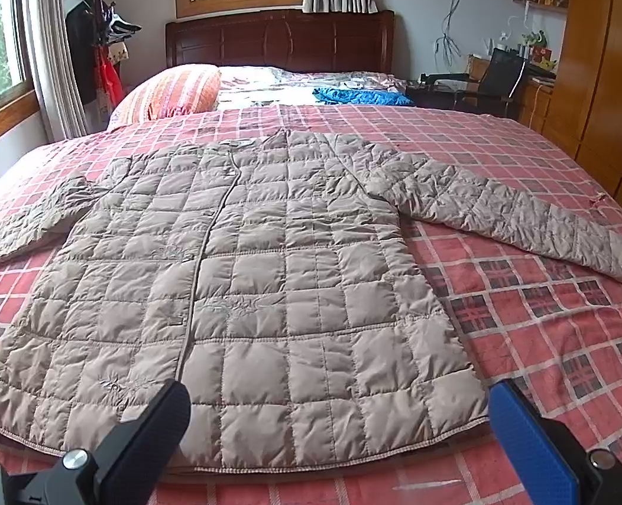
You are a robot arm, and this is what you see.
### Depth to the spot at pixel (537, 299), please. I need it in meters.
about 0.344 m

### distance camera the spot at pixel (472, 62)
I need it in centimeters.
about 232.0 cm

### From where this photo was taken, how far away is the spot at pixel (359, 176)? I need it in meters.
about 0.533 m

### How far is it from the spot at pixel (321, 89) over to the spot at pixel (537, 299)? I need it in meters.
about 1.904 m

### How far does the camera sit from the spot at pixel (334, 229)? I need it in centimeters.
about 41.9 cm

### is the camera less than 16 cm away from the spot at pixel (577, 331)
no

